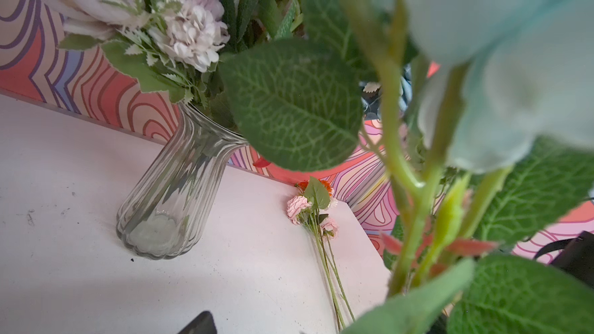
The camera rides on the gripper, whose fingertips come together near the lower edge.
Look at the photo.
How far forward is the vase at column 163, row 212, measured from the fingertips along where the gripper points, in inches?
6.9

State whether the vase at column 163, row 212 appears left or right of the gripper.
left

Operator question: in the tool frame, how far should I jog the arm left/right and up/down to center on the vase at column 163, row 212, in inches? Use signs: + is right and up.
-7.6, -2.0

